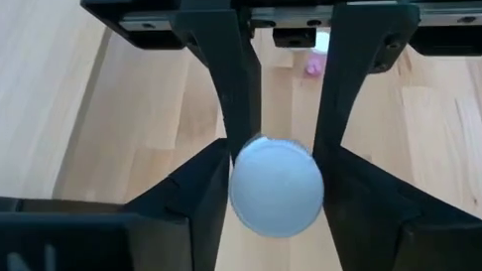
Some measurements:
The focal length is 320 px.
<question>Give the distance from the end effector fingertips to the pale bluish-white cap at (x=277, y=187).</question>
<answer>~25 millimeters</answer>
